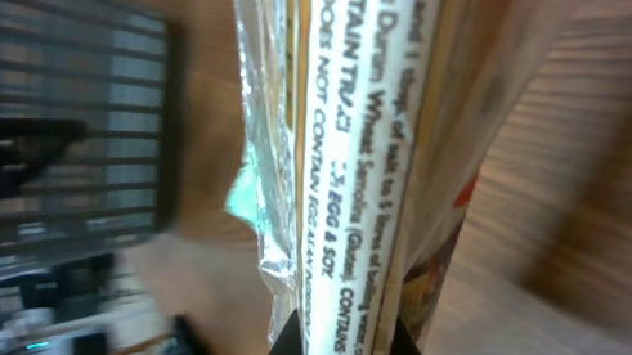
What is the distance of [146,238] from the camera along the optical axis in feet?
2.13

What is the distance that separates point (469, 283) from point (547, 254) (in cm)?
6.0

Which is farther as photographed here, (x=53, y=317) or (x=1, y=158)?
(x=53, y=317)

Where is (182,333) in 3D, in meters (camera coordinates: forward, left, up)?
(0.618, 0.192, -0.227)

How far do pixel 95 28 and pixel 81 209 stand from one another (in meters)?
0.23

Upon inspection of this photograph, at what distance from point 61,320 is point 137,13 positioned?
3.42m

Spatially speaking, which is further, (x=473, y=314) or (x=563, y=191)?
(x=473, y=314)

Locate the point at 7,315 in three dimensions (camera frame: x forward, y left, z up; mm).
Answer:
(2424, 1708, -769)

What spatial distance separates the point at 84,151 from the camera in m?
0.56

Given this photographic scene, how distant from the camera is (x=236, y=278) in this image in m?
0.54

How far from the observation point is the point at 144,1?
810mm

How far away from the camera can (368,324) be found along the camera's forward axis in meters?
0.06

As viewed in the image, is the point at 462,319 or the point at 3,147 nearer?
the point at 462,319

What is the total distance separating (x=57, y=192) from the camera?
0.55 metres

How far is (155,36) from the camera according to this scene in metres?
0.59

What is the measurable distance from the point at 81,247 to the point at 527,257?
1.837 ft

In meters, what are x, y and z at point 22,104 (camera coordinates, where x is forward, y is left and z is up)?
(0.503, 0.337, 0.084)

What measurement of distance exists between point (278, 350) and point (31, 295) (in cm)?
393.1

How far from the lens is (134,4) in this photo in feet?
1.87

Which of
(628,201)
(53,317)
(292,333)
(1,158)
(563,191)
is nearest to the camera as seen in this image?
(292,333)

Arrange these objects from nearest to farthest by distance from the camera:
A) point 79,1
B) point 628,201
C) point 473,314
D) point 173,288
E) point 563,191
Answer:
point 628,201 → point 563,191 → point 473,314 → point 79,1 → point 173,288

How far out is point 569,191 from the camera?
0.763ft

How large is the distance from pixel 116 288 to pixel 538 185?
352.3cm
